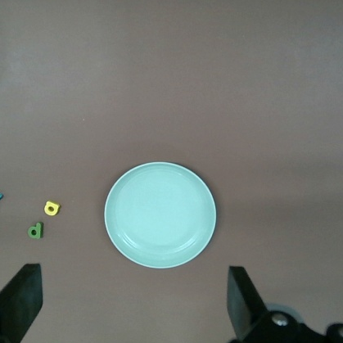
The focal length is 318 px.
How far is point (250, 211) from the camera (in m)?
0.58
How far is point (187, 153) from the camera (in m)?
0.57
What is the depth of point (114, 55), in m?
0.55
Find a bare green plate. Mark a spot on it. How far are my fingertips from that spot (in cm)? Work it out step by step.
Where the fingertips would meet: pixel (137, 273), depth ~ 16.4 cm
Bare green plate: pixel (160, 215), depth ~ 58.5 cm
Ahead = object depth - fingertip depth = 58.5 - 16.4 = 42.1 cm
Right of the fingertips ~ 1.4 cm
Down from the fingertips ~ 4.6 cm
Distance = sqrt(ahead**2 + right**2 + down**2) = sqrt(42.1**2 + 1.4**2 + 4.6**2) = 42.4 cm
